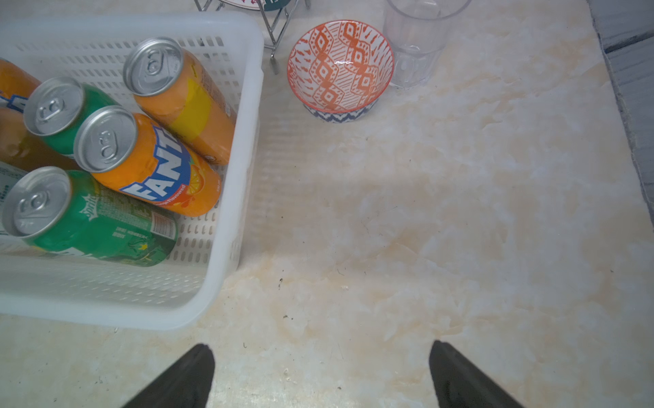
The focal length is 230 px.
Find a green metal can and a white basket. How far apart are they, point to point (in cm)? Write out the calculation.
Green metal can: pixel (66, 214), depth ≈ 16.4 cm
White basket: pixel (62, 288), depth ≈ 18.2 cm
Difference across the image ≈ 6.0 cm
Depth difference = 18.2 - 16.4 = 1.8 cm
Distance = sqrt(difference across the image^2 + depth difference^2) = sqrt(6.0^2 + 1.8^2) = 6.3 cm
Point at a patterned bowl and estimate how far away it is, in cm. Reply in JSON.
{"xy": [341, 64], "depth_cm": 29.1}
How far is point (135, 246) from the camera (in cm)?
21.5
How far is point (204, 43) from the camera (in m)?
0.233
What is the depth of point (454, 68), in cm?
29.4
